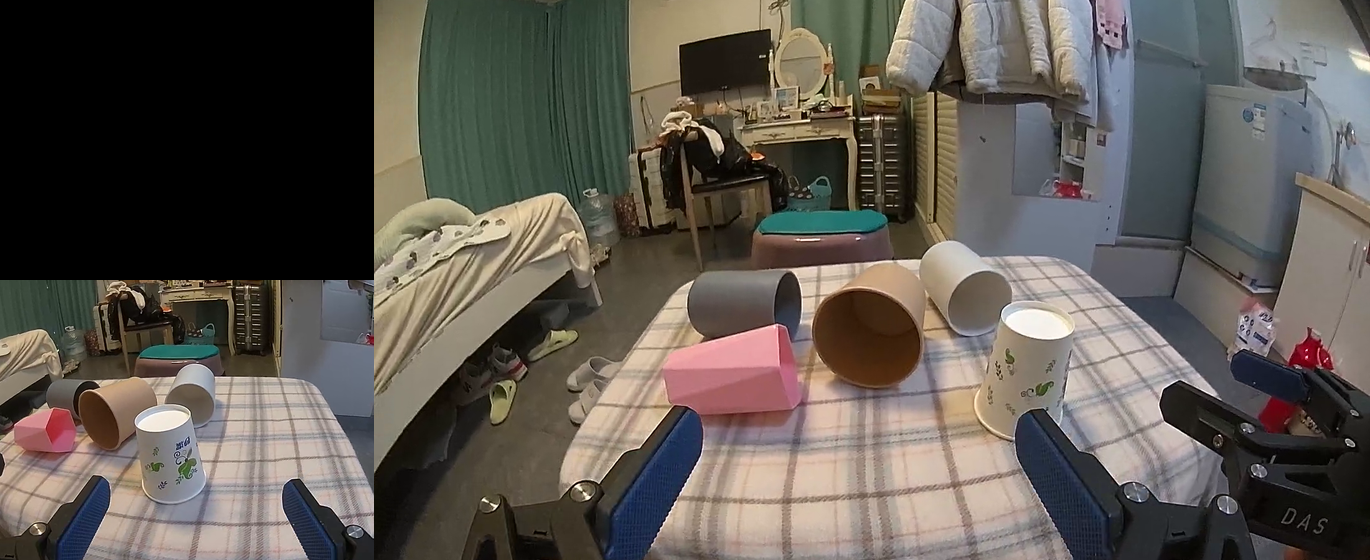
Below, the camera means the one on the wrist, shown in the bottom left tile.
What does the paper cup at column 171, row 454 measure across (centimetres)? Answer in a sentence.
I'd estimate 5.8 cm.
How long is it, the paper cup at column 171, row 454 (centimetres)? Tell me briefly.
10.3 cm, roughly.
